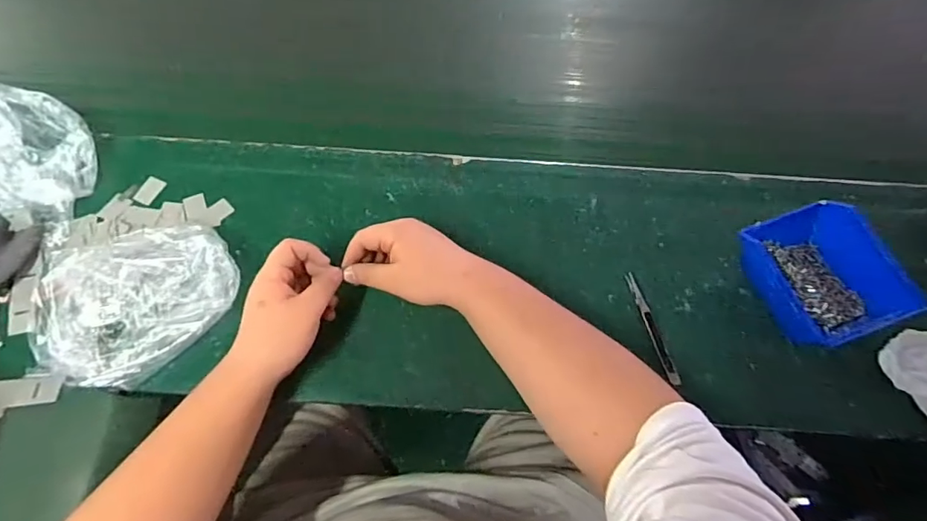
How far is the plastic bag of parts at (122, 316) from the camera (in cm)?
50.2
